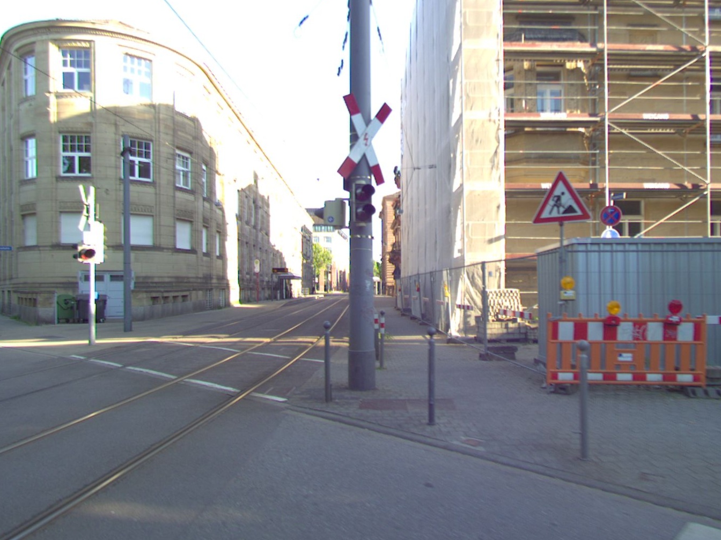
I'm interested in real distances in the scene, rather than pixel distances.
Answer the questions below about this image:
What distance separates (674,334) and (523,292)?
380 inches

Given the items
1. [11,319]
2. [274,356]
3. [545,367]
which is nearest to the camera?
[545,367]

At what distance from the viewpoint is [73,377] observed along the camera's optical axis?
970 centimetres

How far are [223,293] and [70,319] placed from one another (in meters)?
14.1

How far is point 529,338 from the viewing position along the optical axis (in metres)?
14.0

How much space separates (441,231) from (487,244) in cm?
169

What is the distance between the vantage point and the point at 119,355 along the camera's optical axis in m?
13.1

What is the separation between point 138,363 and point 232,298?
3302cm

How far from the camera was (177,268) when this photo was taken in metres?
32.8

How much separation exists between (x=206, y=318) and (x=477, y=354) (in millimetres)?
22642

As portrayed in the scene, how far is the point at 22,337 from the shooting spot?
2092 centimetres

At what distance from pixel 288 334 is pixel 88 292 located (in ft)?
53.0

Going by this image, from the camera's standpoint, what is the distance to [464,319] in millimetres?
15086

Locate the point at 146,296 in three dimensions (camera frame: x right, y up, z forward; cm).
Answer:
(-1024, -125, 2629)

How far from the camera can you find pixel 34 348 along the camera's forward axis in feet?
52.9

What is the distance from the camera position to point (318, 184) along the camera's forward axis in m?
20.4

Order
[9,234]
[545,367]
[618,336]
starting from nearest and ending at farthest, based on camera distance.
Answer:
[618,336], [545,367], [9,234]

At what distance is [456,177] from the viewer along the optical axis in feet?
52.3

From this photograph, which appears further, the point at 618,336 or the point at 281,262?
the point at 281,262

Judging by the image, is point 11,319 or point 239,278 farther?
point 239,278

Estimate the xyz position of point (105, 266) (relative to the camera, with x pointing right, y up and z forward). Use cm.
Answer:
(-1394, 17, 3020)

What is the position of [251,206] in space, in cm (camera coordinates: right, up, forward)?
(-1036, 591, 5187)

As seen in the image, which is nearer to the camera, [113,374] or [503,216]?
[113,374]
